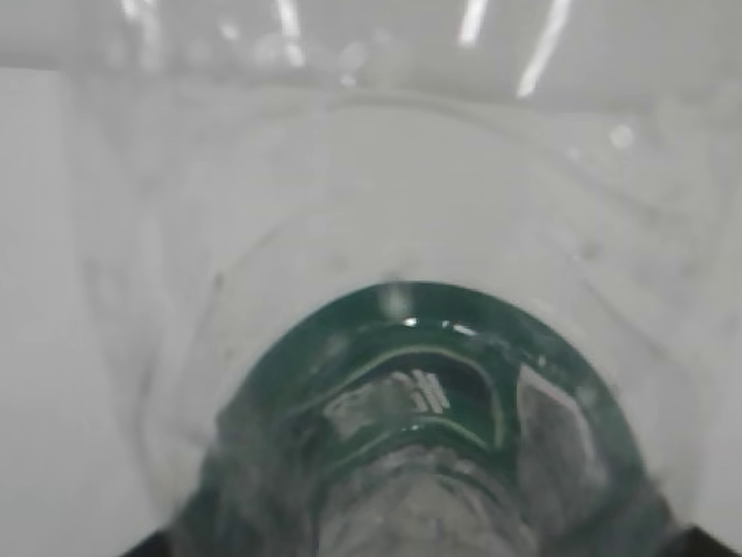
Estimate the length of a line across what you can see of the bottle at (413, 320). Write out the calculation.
Real size ≈ 21.8 cm
Edges: (98, 320), (730, 320)
Size in pixels = 730 - 98 = 632 px
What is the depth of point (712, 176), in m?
0.314
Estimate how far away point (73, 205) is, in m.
0.289
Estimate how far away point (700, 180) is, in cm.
31.1
